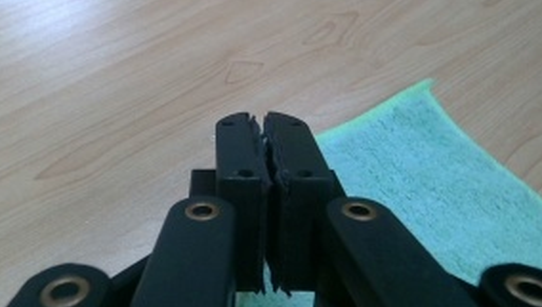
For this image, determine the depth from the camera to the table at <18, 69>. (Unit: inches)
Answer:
9 inches
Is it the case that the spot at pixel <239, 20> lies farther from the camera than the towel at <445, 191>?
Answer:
yes
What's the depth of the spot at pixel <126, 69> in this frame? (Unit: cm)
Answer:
25 centimetres
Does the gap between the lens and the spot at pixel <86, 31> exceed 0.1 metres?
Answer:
yes
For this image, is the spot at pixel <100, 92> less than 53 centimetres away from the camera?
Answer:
yes
